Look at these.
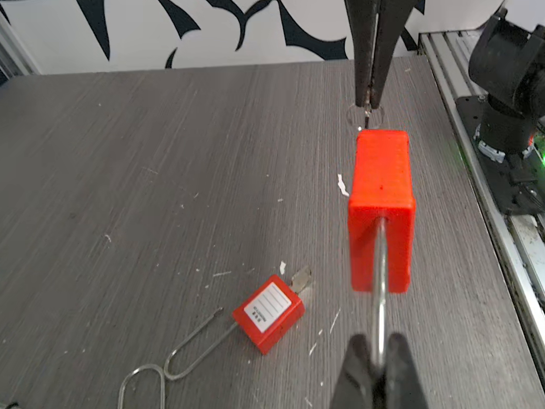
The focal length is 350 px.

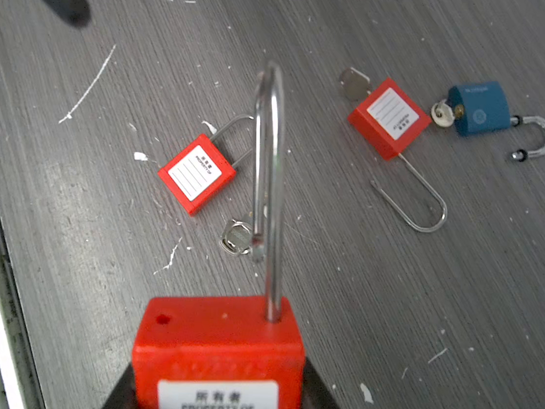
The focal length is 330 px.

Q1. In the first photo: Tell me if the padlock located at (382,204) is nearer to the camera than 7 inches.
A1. yes

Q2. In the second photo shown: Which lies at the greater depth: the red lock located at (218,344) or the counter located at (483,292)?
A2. The counter is the farther one.

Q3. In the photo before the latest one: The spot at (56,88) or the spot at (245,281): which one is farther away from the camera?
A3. That's the spot at (56,88).

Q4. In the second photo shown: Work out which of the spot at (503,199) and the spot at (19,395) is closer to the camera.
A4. The spot at (19,395) is closer.

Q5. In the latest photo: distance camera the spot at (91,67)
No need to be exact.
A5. It's roughly 10 inches from the lens.

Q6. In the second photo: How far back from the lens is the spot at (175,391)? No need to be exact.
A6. Estimated at 3 inches.

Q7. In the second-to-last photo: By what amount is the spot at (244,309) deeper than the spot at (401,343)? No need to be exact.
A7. I'd say 9 inches.

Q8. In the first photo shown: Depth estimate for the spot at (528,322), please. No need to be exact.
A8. I'd say 11 inches.

